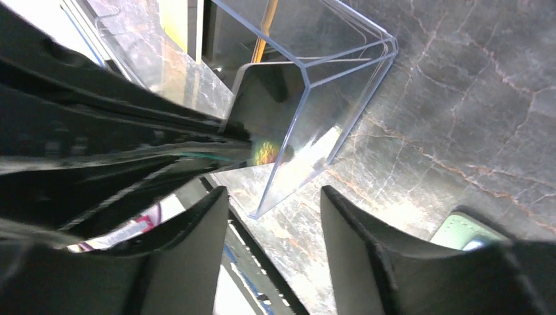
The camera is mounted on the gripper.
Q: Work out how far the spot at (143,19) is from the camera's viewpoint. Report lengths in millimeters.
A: 295 mm.
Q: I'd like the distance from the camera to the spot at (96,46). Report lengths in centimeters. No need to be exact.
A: 46 cm.
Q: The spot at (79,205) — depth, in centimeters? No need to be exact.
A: 10 cm.
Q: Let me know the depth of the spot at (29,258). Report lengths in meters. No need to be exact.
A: 0.04 m.
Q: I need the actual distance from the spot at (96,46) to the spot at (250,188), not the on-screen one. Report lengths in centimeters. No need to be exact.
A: 39 cm.
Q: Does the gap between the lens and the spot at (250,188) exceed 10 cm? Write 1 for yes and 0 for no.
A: 1
